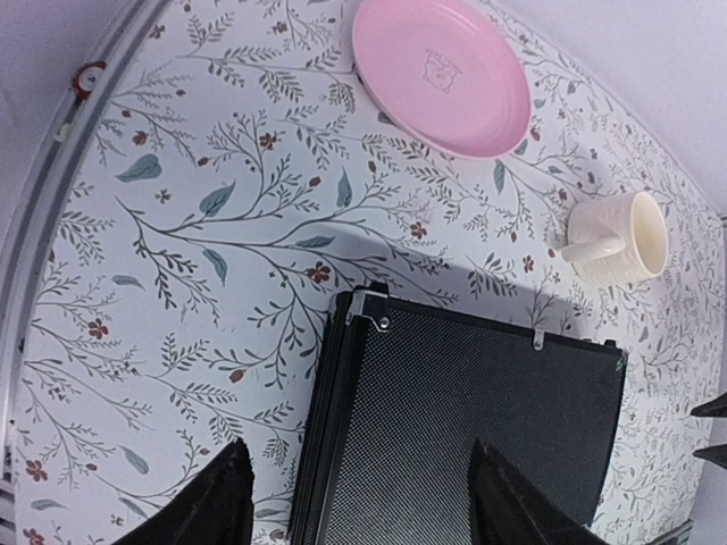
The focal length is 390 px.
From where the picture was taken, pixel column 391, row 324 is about 22.8 centimeters away.
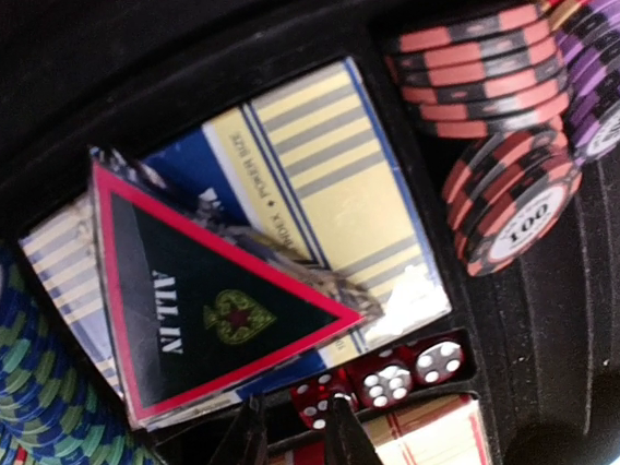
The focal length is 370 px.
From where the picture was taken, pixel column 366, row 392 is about 9.7 centimeters away.
